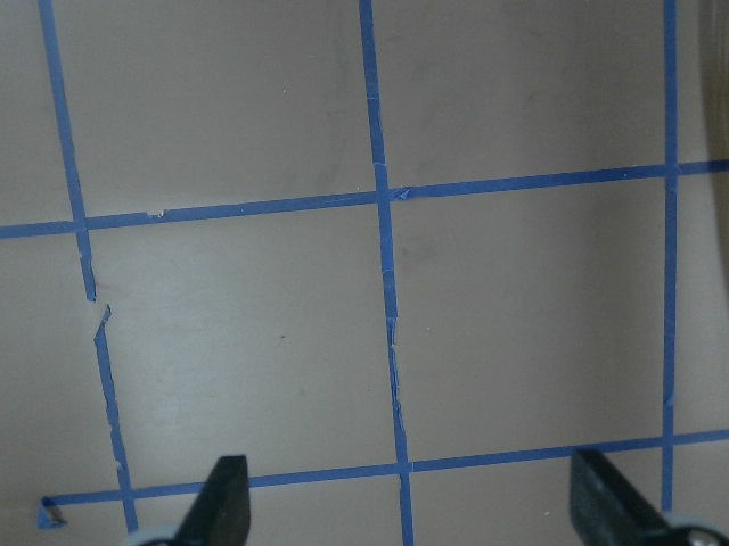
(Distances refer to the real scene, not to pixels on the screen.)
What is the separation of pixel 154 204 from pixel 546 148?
0.318 m

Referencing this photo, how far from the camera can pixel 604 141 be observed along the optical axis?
42.7 cm

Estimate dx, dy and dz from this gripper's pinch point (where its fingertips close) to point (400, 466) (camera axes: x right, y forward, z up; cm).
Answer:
(1.8, 31.1, -11.5)

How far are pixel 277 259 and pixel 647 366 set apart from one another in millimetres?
333

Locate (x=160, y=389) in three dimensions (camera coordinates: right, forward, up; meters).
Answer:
(-0.176, 0.451, -0.099)

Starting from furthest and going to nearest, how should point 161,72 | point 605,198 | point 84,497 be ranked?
point 84,497, point 605,198, point 161,72

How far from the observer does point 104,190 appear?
1.381 feet

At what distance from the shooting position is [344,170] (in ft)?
1.393

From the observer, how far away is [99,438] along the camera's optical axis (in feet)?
1.499

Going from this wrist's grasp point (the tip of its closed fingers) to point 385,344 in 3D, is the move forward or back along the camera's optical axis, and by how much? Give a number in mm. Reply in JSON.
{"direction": "forward", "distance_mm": 291}

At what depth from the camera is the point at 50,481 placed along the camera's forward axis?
462 mm

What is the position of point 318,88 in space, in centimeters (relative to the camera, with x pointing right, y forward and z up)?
(-3.8, 41.3, 14.4)

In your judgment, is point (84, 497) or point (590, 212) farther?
point (84, 497)

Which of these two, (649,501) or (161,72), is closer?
(161,72)

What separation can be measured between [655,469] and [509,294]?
217 mm

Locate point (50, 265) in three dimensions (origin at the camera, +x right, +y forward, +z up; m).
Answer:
(-0.257, 0.430, 0.006)

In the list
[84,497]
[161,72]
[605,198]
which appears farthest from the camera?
[84,497]

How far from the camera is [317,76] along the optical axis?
411 millimetres

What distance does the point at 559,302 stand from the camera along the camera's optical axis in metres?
0.449

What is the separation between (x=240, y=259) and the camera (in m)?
0.434

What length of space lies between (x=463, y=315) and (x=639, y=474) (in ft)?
0.737

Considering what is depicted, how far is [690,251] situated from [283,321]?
348 mm

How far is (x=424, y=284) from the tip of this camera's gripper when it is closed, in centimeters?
28.9

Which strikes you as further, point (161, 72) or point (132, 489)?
point (132, 489)

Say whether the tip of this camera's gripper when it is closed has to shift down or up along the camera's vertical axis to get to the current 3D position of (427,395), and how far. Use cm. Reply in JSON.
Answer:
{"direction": "down", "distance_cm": 4.9}

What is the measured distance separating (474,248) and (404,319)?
0.271 ft

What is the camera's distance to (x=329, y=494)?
0.474 meters
